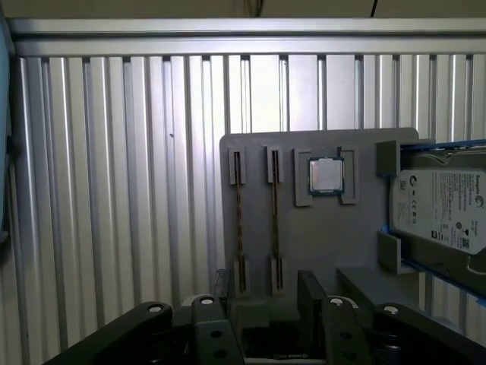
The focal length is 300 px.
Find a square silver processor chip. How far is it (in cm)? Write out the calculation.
Position in the image: (326, 178)
Endpoints: (326, 158), (326, 194)
Size in the image = 194 − 158 = 36 px
Physical size ≈ 3.5 cm
Distance from the camera = focal length × physical size / size in the image = 300 × 3.5 / 36 = 29.2 cm
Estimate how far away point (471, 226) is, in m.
0.206
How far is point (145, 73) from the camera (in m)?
0.302
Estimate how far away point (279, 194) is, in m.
0.306
